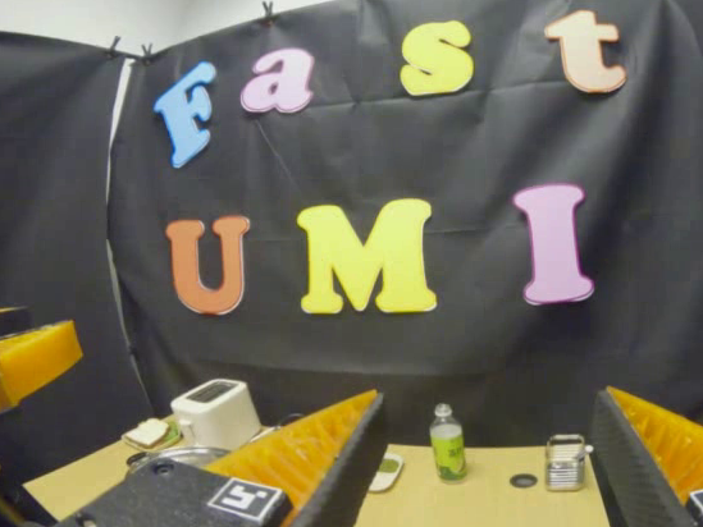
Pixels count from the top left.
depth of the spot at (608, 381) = 809 mm
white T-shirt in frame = 0
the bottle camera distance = 682 mm
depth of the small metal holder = 594 mm
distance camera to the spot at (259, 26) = 1159 mm
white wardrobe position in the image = No white wardrobe in view
